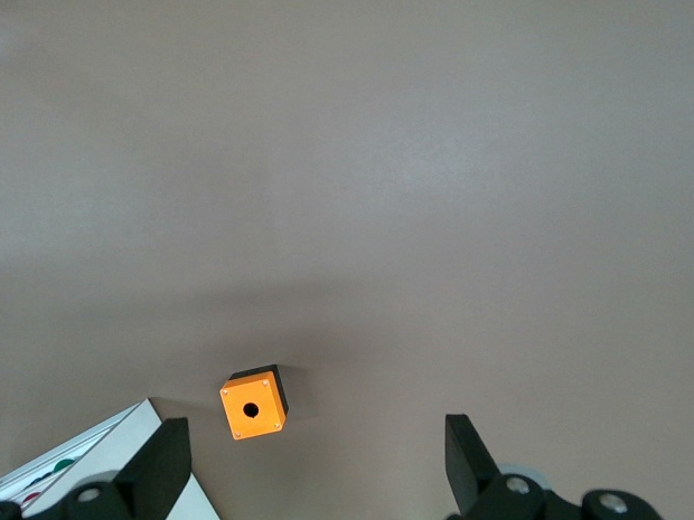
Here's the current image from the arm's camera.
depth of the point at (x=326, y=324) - 64.9 cm.
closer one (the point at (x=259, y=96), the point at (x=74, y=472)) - The point at (x=74, y=472).
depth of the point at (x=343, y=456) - 67.3 cm.
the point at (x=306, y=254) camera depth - 63.8 cm.
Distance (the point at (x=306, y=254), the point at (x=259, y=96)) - 23.4 cm.
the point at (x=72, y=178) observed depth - 63.7 cm.
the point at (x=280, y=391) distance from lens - 64.3 cm.
